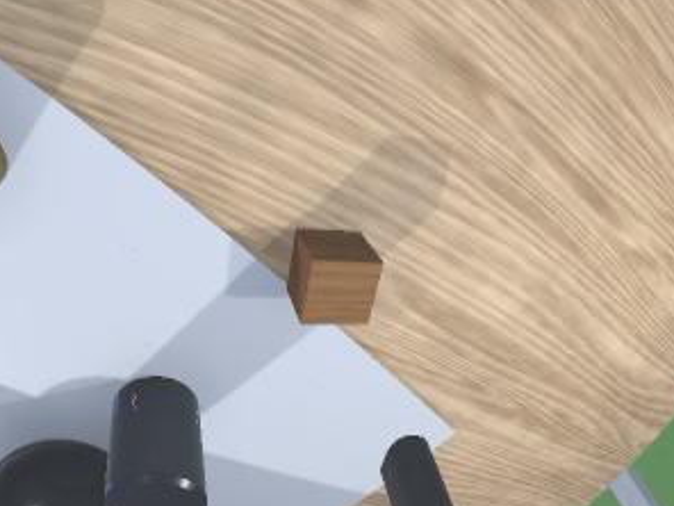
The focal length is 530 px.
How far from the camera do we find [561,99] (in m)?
0.396

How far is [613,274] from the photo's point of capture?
506 millimetres

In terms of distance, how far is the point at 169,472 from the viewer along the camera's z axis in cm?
31.3

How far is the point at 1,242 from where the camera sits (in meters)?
0.310

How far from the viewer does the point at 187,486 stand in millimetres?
317

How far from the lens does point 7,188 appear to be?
29.6 cm

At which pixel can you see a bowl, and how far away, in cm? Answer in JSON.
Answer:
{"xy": [55, 488], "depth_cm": 42.4}

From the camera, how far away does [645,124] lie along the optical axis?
1.424 ft

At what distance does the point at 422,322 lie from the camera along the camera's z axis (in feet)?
1.492

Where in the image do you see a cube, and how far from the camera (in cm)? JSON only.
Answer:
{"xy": [333, 276], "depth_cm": 34.3}

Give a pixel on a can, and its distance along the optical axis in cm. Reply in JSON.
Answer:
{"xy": [155, 456], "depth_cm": 32.1}

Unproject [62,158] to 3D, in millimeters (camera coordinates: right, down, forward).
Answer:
(-172, -64, 301)
